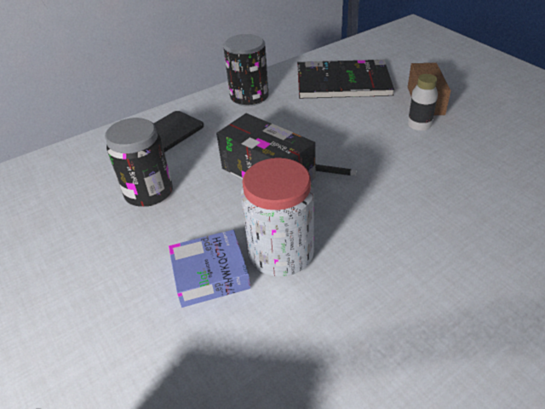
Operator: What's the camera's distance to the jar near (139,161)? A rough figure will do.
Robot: 67 cm
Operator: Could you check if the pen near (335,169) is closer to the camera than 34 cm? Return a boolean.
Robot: False
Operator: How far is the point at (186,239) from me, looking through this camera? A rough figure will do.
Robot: 68 cm
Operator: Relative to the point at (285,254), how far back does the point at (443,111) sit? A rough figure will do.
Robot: 27 cm
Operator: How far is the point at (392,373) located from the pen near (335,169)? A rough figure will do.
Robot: 34 cm
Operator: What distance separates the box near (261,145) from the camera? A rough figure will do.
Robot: 71 cm
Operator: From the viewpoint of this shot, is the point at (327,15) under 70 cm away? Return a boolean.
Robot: False
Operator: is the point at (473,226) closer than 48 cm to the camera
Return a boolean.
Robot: False
